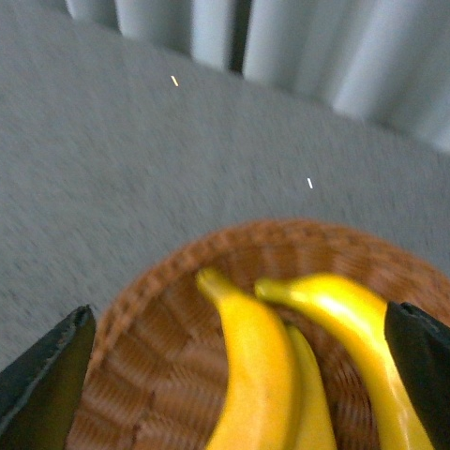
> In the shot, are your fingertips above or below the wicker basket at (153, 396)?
In the shot, the fingertips are above the wicker basket at (153, 396).
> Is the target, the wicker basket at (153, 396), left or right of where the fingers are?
I'm going with left.
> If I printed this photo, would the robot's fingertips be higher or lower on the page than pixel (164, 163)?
In the photo, the robot's fingertips appear lower than pixel (164, 163).
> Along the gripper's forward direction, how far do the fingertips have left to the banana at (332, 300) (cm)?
About 10.2 cm, forward only.
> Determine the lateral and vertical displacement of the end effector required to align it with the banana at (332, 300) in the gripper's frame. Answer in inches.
To line the gripper up with the banana at (332, 300) in its own frame, it should move 2.9 in to the right and 3.3 in down.
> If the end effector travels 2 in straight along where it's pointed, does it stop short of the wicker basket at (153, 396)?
yes
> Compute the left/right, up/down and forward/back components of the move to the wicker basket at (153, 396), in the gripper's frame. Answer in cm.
It's 3.6 cm to the left, 13.7 cm down and 7.3 cm forward in the gripper's frame.
